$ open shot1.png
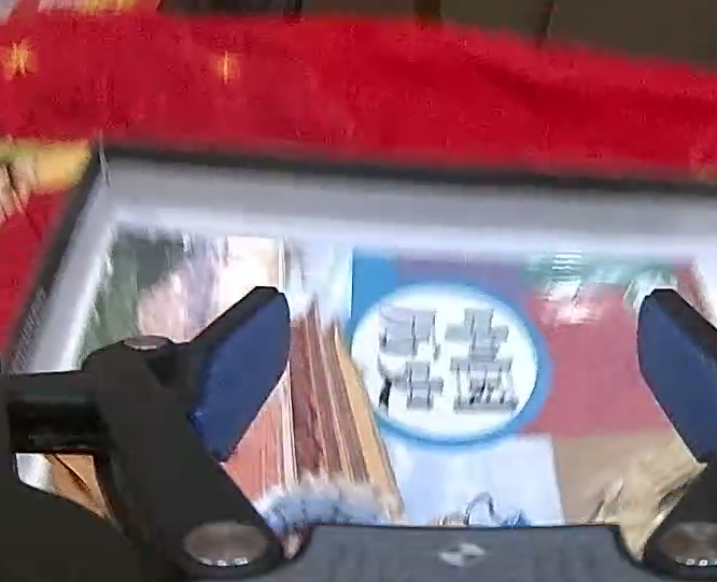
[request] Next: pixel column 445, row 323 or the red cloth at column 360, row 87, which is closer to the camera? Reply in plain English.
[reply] That would be pixel column 445, row 323.
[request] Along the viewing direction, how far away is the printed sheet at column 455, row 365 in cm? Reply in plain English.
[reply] It's 31.7 cm away.
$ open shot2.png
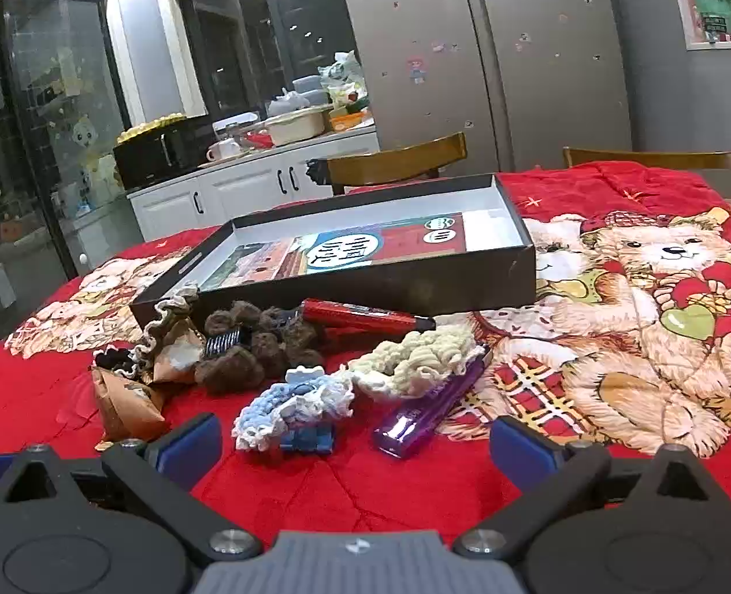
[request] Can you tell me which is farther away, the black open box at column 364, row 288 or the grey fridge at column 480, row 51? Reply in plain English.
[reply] I'd go with the grey fridge.
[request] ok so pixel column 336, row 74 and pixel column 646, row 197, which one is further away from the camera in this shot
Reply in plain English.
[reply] I think pixel column 336, row 74.
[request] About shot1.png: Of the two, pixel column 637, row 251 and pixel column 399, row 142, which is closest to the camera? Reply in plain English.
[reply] Pixel column 637, row 251 is the nearer one.
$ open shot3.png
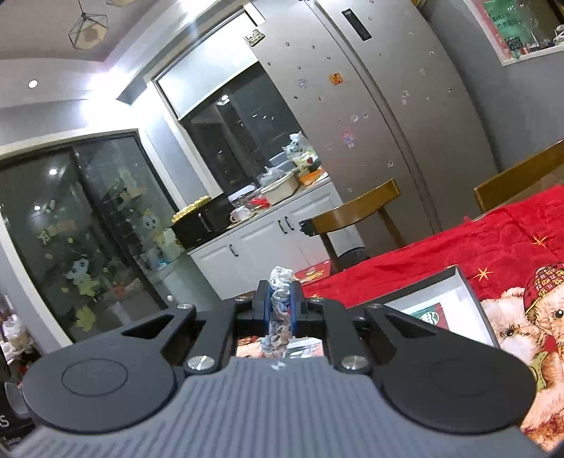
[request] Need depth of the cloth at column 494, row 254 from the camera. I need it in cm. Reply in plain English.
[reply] Looks like 31.1 cm.
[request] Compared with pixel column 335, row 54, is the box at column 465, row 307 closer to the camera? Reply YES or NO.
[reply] YES.
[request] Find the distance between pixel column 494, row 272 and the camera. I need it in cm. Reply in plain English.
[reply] The camera is 28.2 cm from pixel column 494, row 272.
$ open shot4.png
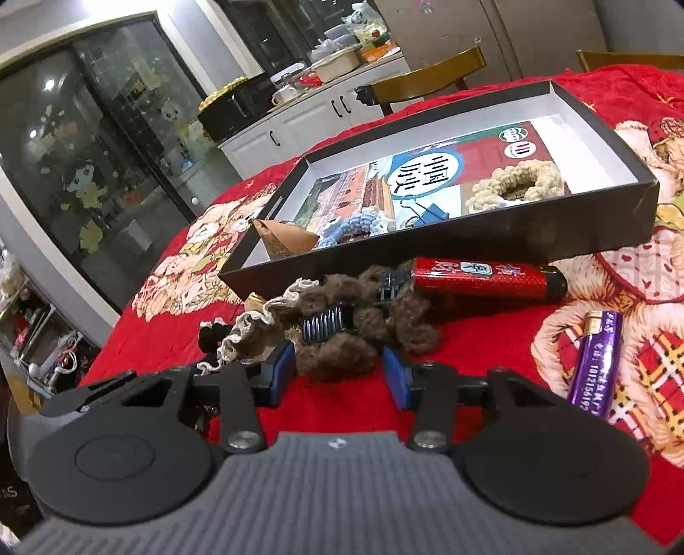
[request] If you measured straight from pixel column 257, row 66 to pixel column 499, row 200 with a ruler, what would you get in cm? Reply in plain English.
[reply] Estimated: 261.8 cm.
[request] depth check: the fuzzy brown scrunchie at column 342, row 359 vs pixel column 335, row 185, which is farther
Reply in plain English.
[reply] That's pixel column 335, row 185.
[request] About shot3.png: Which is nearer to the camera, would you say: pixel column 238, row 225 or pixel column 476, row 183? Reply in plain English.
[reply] The nearer one is pixel column 476, row 183.
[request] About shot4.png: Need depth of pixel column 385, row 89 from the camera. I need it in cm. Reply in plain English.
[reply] About 98.3 cm.
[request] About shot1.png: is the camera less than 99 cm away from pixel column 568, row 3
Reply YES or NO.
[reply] NO.
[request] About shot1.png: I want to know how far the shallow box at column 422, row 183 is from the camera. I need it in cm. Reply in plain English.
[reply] The depth is 35.3 cm.
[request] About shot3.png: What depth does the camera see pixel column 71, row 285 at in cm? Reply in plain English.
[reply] 127.1 cm or so.
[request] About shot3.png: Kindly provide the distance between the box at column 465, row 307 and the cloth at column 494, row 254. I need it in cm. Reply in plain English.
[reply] approx 12.0 cm
